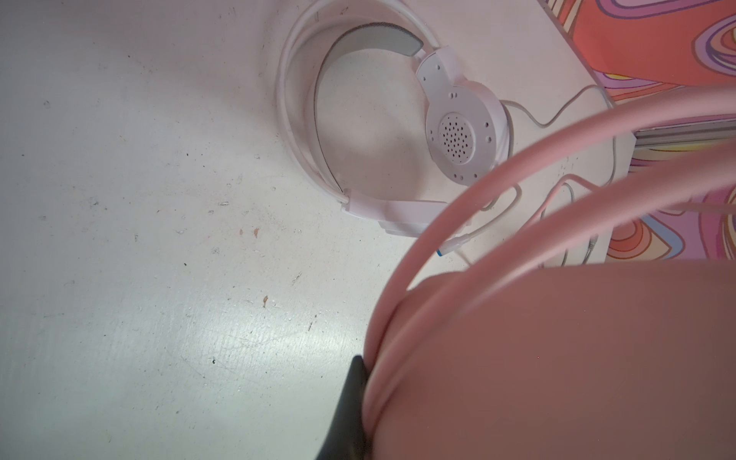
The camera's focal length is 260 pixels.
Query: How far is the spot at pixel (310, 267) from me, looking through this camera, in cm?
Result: about 26.7cm
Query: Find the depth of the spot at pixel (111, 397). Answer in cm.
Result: about 20.2cm
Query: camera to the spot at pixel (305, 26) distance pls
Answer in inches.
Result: about 9.2in
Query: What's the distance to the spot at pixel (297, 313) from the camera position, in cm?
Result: about 26.7cm
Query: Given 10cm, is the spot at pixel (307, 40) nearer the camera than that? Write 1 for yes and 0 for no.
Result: 0
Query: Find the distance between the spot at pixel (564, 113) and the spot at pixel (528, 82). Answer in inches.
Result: about 4.8in
